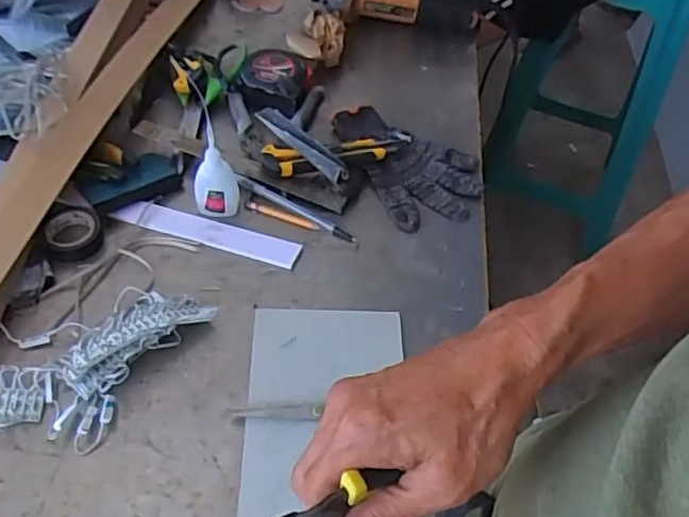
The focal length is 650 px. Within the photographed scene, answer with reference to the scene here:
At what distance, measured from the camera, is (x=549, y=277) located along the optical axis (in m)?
1.710

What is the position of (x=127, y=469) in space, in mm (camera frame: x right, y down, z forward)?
(-173, 168, 518)

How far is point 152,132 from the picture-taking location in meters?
0.733

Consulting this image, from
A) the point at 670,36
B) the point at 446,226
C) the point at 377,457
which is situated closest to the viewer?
the point at 377,457

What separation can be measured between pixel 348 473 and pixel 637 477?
0.389 ft

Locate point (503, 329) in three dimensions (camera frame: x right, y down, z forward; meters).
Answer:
(0.077, 0.034, 0.315)

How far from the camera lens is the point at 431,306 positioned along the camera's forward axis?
0.639 metres

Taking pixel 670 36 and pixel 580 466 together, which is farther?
pixel 670 36

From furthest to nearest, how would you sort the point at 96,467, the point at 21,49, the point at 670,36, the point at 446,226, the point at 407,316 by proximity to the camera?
1. the point at 670,36
2. the point at 21,49
3. the point at 446,226
4. the point at 407,316
5. the point at 96,467

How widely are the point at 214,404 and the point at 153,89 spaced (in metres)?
0.427

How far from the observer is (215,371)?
576 millimetres

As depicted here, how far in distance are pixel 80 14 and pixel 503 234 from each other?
3.882 feet

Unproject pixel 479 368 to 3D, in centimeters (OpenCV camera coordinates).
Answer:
(6.2, 5.1, 29.9)

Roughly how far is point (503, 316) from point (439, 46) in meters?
0.689

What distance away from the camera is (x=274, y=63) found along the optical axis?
2.604ft

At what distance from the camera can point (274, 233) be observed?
682mm

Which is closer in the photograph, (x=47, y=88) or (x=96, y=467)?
(x=96, y=467)

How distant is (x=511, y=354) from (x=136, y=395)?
371 mm

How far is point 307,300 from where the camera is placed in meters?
0.631

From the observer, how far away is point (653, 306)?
33.6cm

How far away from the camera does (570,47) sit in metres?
2.306

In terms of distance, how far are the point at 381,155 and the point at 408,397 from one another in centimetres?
48.0

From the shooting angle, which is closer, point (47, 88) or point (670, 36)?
point (47, 88)
